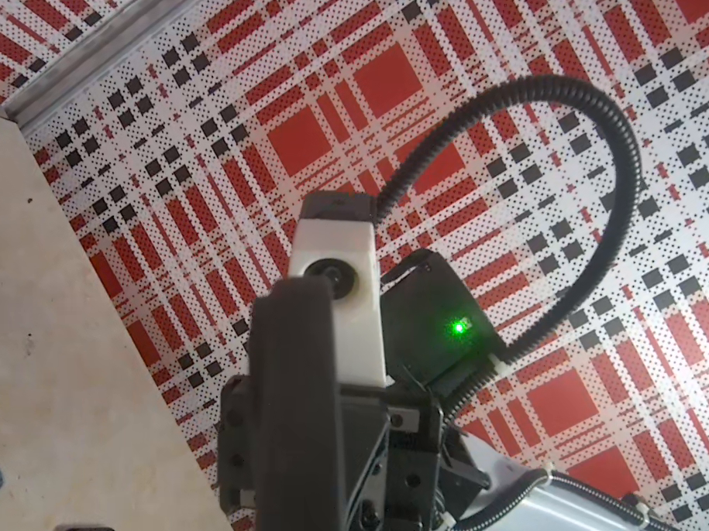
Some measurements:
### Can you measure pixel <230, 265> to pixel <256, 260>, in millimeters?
40

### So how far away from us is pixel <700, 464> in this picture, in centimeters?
73.5

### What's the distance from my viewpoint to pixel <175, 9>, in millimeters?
735

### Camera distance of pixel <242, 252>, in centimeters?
75.3

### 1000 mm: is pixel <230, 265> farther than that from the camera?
No.

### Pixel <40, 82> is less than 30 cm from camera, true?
No.

